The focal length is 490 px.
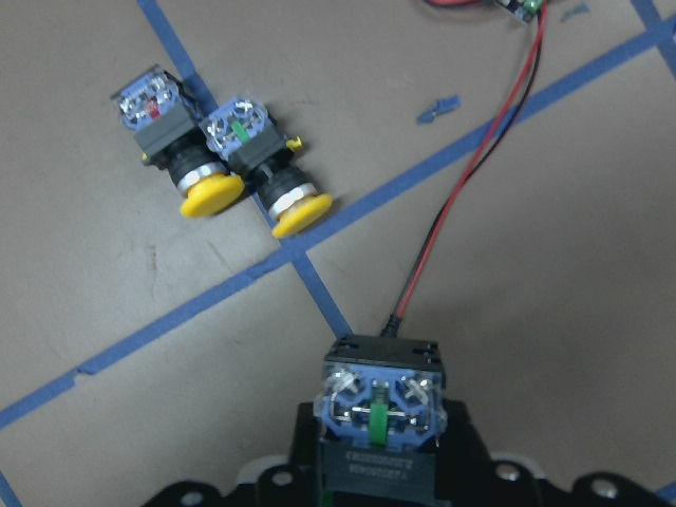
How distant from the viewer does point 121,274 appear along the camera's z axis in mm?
298

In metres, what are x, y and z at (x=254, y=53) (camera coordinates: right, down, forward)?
(-0.051, -0.118, 0.287)

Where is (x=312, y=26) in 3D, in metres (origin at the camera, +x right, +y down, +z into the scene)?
(-0.017, -0.132, 0.283)

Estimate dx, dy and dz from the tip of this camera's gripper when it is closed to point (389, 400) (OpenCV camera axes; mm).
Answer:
(2, -15, -18)

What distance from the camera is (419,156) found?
284mm

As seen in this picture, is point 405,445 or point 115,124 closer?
point 405,445

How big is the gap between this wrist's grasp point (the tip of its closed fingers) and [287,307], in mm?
143

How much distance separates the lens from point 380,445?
14.0 cm

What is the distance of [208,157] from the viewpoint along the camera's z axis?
0.27m

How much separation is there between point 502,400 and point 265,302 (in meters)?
0.15

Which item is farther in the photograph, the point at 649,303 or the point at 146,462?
the point at 146,462

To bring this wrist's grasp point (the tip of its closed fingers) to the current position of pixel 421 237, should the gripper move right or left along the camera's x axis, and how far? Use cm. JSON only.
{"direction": "right", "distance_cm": 3.5}

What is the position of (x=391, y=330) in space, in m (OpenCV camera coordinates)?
(0.029, 0.043, 0.285)

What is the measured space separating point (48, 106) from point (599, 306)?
0.35m

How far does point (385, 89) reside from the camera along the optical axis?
0.929 ft

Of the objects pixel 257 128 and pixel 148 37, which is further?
pixel 148 37

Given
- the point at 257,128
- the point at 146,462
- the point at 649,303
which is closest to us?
the point at 257,128

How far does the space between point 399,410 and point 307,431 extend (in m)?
0.03

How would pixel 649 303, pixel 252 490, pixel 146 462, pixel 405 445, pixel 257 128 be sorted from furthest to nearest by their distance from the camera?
1. pixel 146 462
2. pixel 649 303
3. pixel 257 128
4. pixel 405 445
5. pixel 252 490

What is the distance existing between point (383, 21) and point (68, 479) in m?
0.34

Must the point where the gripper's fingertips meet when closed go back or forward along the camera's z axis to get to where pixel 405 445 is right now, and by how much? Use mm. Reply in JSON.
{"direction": "back", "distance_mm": 21}

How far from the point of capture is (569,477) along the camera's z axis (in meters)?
0.29

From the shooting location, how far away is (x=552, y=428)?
29.0 centimetres

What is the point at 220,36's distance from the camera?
0.942 ft

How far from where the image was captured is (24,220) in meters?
0.30

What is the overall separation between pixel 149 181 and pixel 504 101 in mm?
213

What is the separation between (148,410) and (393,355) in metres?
0.21
